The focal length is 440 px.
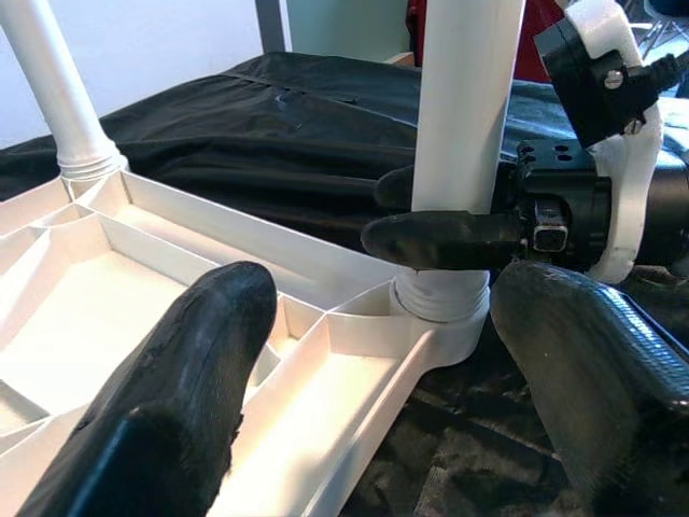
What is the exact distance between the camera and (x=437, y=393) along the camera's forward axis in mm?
220

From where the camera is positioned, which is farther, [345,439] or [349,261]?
[349,261]

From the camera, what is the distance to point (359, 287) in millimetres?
256

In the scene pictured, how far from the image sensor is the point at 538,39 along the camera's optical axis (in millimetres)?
157

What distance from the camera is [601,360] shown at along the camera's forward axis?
2.55 inches

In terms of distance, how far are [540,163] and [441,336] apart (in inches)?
3.59

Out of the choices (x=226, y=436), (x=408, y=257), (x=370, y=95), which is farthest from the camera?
(x=370, y=95)

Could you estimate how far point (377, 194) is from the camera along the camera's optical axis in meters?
0.249

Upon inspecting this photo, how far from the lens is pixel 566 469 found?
7.2cm

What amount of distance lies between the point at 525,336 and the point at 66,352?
24.6 cm

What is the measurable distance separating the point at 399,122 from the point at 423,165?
1.047 feet

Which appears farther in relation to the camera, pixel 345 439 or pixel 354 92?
pixel 354 92

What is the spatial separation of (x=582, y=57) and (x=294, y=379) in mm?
172

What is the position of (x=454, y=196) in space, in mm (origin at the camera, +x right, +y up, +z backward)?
(42, 24, -183)

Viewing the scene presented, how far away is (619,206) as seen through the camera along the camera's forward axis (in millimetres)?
165

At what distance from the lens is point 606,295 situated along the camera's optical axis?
2.79 inches

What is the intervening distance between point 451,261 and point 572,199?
0.169 feet

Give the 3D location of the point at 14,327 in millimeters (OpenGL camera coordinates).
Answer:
(-194, -42, -248)

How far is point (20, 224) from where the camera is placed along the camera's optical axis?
0.301 meters

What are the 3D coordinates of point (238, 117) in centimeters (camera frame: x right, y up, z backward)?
(-13.1, 15.7, -50.1)

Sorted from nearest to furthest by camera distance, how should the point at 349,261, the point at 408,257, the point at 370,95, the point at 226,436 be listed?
the point at 226,436
the point at 408,257
the point at 349,261
the point at 370,95

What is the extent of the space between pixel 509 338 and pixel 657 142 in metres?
0.107

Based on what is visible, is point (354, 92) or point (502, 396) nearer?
point (502, 396)
